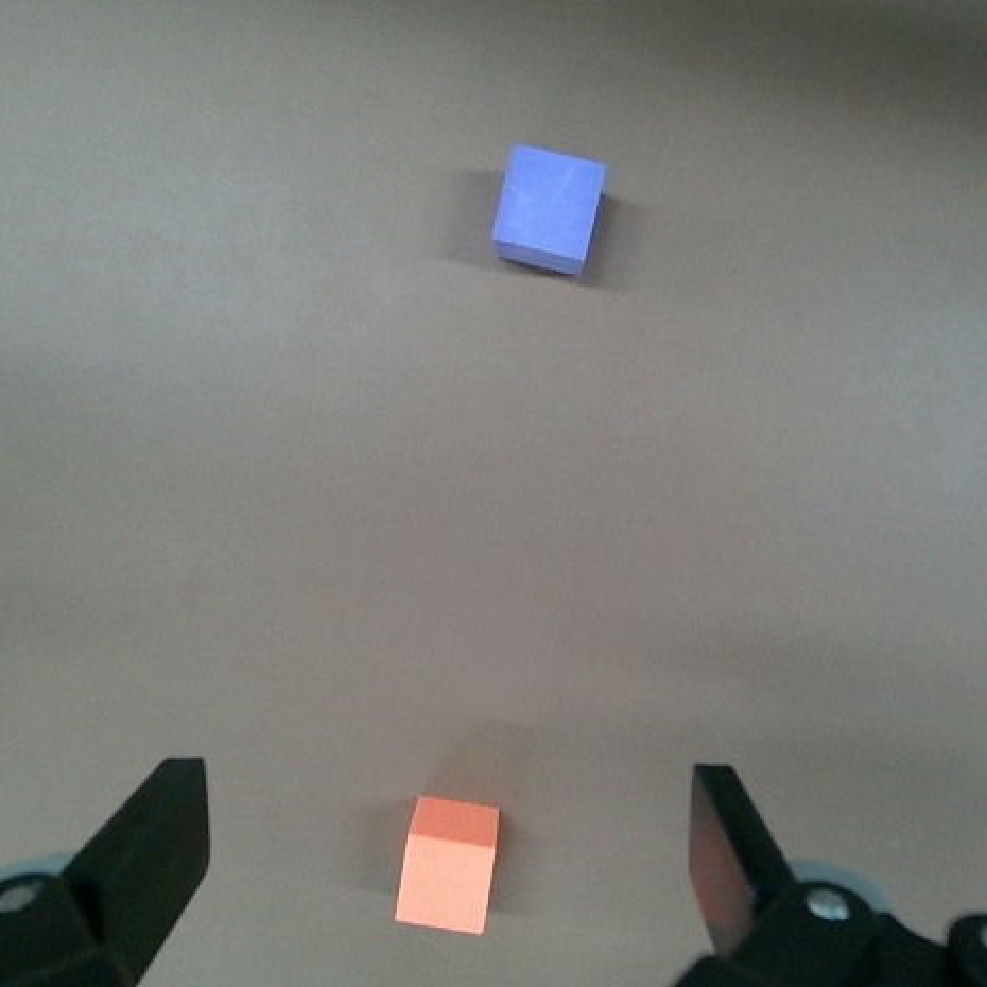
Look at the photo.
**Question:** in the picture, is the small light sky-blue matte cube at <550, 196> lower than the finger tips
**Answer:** no

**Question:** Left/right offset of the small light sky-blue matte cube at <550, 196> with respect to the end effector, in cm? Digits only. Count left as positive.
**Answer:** -3.9

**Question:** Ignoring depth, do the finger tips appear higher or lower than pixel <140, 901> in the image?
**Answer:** higher

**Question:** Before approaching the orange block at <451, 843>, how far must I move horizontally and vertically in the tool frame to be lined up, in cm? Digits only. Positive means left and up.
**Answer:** [2.6, -22.9]

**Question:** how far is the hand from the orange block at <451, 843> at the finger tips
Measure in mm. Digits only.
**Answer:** 431

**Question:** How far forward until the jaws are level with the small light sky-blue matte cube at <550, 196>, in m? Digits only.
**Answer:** 0.372

